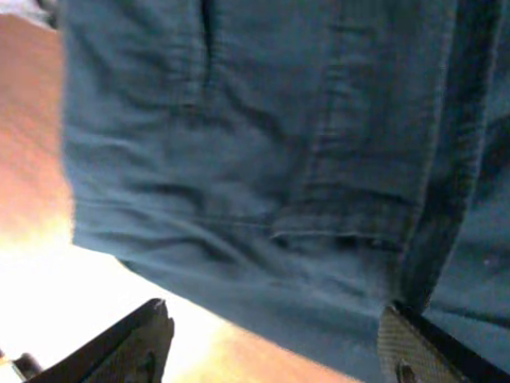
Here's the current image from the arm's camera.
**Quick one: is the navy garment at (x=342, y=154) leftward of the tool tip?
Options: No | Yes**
No

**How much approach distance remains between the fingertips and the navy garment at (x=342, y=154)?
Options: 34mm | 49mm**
49mm

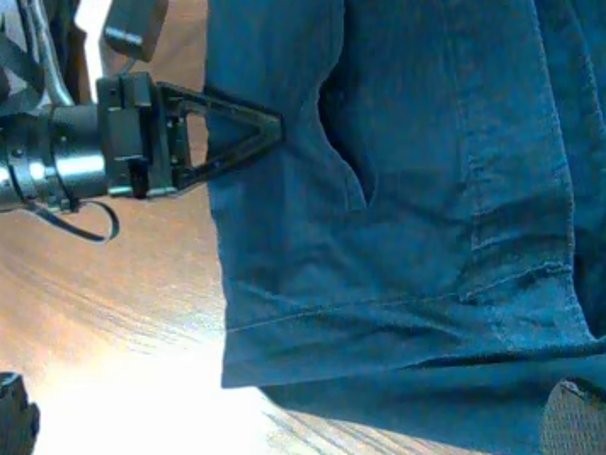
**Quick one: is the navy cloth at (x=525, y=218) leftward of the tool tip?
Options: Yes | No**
No

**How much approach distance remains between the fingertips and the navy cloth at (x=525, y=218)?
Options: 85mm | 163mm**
163mm

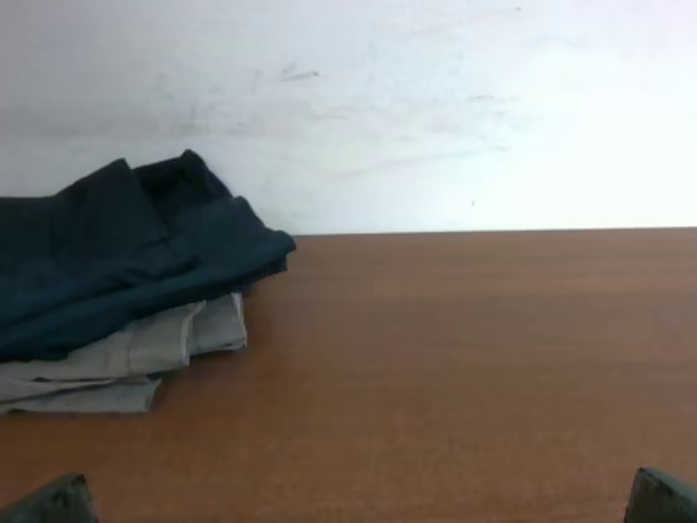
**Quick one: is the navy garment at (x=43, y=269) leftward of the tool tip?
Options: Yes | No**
Yes

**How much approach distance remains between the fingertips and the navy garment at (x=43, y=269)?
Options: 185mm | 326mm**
326mm

